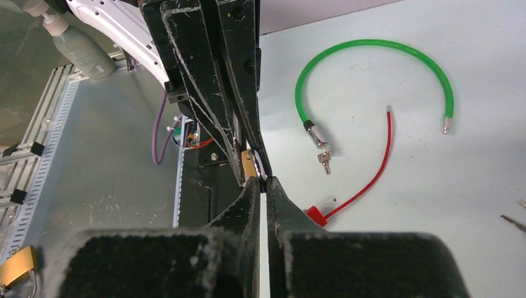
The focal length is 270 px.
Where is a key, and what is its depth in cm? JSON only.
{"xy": [324, 156], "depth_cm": 47.2}
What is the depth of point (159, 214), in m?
0.497
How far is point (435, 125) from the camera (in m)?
0.458
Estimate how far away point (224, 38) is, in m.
0.155
